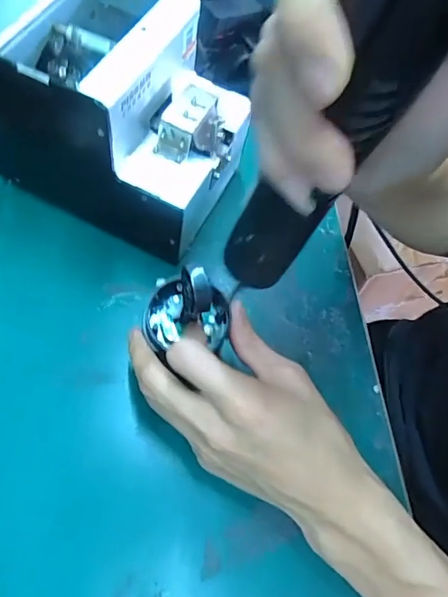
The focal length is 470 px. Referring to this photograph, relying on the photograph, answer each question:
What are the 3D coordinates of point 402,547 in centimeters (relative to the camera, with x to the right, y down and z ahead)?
(9.1, 12.8, 26.2)

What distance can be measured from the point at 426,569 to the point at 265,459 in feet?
0.322

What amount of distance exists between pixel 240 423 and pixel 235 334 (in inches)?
2.65

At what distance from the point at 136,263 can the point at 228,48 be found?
246 mm

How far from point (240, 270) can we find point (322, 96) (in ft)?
0.389

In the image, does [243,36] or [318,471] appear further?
[243,36]

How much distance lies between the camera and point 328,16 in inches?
5.02

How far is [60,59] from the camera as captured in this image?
341 millimetres

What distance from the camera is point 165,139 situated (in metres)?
0.331

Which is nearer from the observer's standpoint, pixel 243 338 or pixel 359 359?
pixel 243 338

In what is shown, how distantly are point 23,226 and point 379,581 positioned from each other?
350 millimetres

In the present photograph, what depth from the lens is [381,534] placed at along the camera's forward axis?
263 millimetres

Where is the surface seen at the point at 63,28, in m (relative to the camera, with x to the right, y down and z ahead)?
(-0.112, -0.188, 0.309)

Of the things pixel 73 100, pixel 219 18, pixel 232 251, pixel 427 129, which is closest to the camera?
pixel 427 129

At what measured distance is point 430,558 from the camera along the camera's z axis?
264mm

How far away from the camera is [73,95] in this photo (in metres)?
0.271

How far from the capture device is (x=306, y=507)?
269mm

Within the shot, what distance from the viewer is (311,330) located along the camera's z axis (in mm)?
383

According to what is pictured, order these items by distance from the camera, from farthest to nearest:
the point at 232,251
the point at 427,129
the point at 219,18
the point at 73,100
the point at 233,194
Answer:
the point at 219,18
the point at 233,194
the point at 73,100
the point at 232,251
the point at 427,129

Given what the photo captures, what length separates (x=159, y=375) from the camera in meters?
0.277

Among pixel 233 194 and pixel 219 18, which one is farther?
pixel 219 18

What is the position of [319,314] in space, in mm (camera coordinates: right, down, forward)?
(75, 12, 390)

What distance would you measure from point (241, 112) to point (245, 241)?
188mm
